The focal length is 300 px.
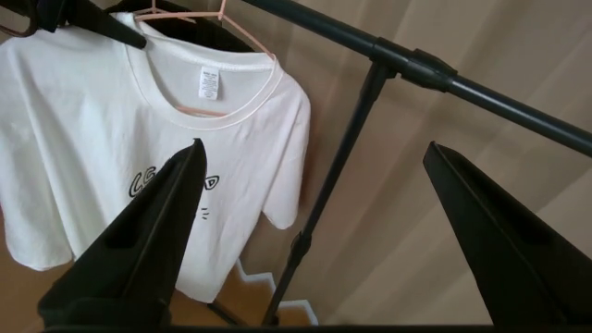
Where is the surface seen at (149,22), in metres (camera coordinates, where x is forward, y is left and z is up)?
(0.505, 0.248, 0.246)

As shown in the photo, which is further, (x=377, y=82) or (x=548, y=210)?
(x=548, y=210)

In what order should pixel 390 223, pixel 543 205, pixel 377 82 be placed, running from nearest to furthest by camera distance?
pixel 377 82 < pixel 543 205 < pixel 390 223

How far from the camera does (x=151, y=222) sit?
91mm

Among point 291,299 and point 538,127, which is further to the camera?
point 291,299

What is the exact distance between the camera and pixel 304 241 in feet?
1.898

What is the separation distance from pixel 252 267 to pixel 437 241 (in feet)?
2.912

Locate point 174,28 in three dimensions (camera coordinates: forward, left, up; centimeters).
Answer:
(52.6, 21.3, 24.6)

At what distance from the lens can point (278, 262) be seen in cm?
121.5

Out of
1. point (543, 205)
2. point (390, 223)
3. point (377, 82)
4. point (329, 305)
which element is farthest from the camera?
point (329, 305)

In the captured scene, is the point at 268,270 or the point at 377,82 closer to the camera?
the point at 377,82

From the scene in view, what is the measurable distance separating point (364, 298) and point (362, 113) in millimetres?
822

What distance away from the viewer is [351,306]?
1.078 metres

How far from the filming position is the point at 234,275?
1313 millimetres

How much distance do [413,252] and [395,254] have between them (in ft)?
0.190

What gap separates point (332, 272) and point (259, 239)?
1.062 ft

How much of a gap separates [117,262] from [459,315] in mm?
965

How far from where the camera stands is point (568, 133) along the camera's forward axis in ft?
1.179

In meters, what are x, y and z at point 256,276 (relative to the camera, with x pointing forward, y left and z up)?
(1.337, 0.168, -0.496)

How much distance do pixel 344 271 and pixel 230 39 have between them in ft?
2.589

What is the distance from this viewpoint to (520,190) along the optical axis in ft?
1.811

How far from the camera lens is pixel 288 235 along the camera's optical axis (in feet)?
3.493

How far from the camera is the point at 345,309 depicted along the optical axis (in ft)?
3.629
